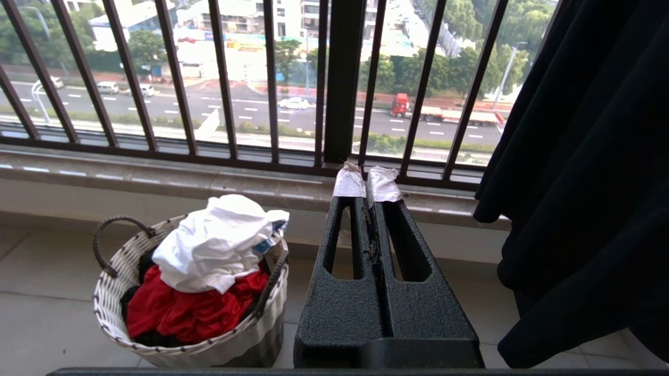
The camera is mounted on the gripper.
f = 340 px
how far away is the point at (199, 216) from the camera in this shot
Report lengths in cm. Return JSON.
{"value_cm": 66.6}
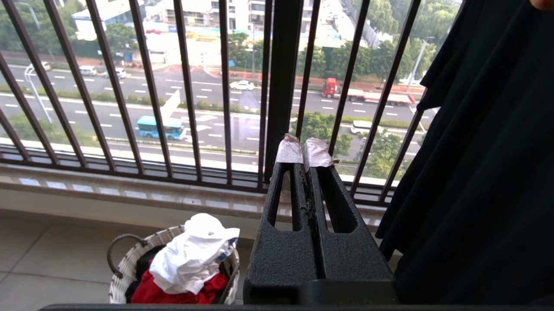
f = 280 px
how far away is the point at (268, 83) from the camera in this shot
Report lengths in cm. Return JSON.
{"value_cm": 90.8}
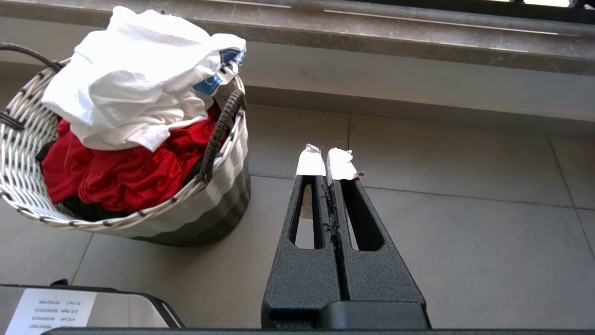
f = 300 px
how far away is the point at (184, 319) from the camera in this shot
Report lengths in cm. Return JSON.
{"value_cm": 65.9}
